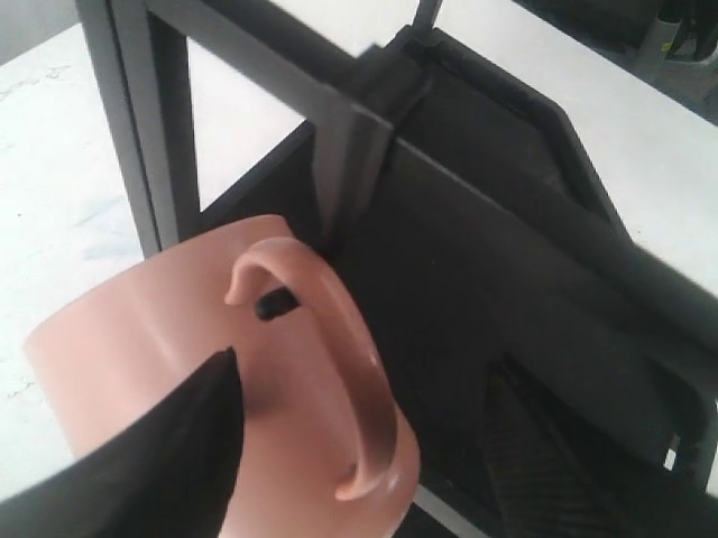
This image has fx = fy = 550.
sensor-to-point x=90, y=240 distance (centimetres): 42
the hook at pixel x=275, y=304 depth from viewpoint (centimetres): 12
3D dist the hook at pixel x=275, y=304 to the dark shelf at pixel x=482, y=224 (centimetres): 5
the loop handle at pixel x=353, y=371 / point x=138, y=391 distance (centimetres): 6
